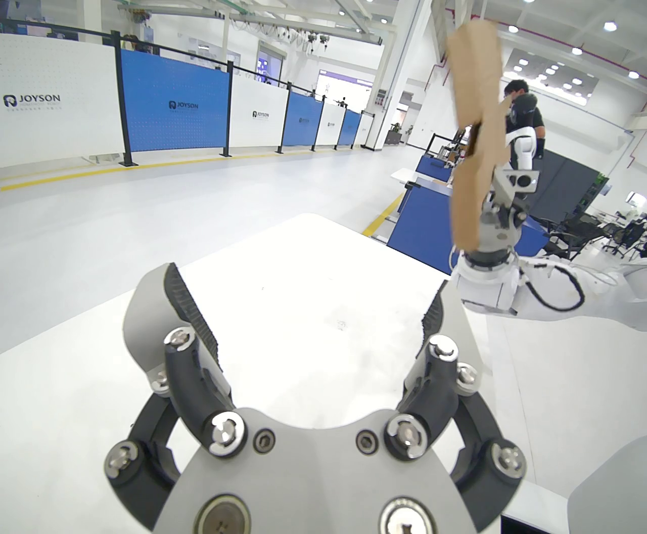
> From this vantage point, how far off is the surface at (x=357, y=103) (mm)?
~5714 millimetres
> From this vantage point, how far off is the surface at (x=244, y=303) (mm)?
~426 millimetres
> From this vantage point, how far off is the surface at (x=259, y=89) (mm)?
~3296 millimetres
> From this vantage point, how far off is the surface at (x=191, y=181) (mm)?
~2375 millimetres
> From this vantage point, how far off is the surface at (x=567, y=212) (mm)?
~3784 millimetres
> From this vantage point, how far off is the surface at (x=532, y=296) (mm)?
~349 millimetres
